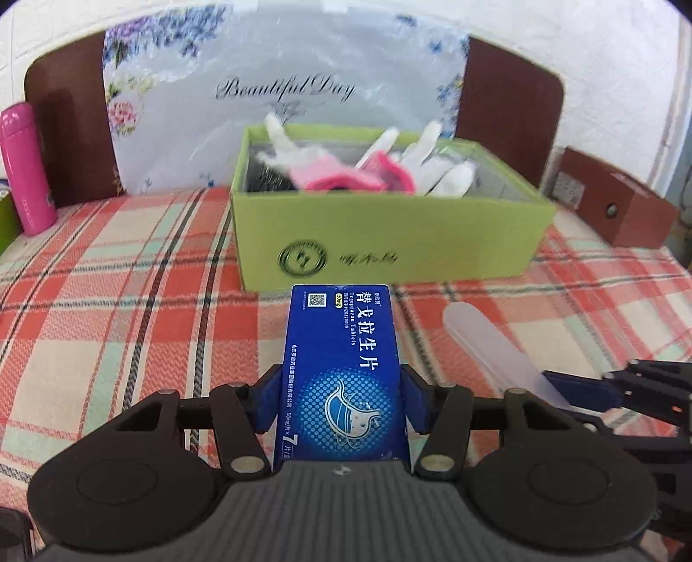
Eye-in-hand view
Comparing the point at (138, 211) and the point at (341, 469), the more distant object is the point at (138, 211).
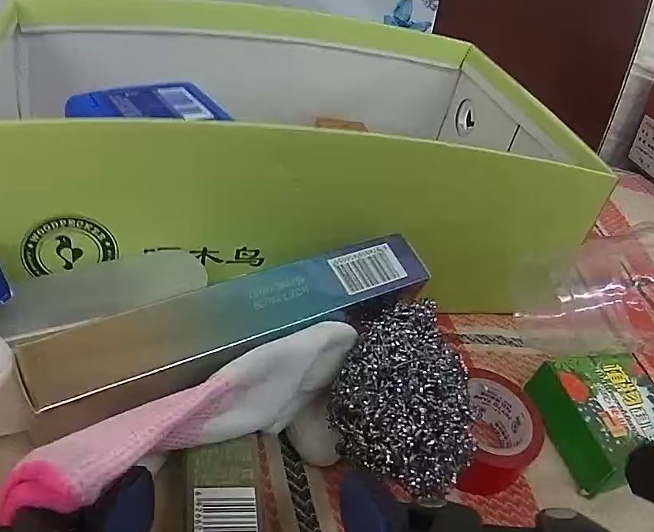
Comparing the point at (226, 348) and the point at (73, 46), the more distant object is the point at (73, 46).
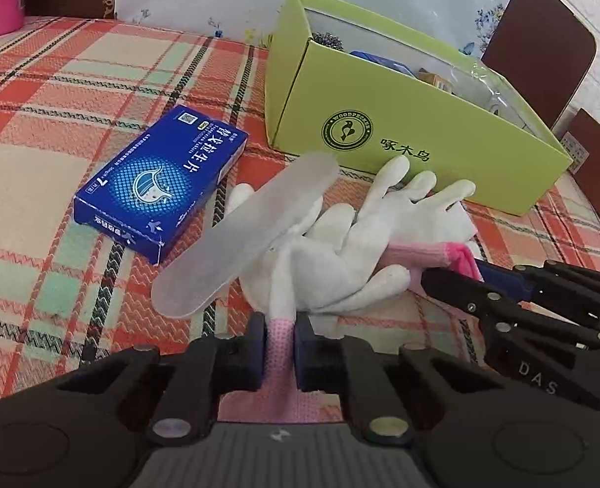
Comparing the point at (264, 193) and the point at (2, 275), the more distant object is the point at (264, 193).
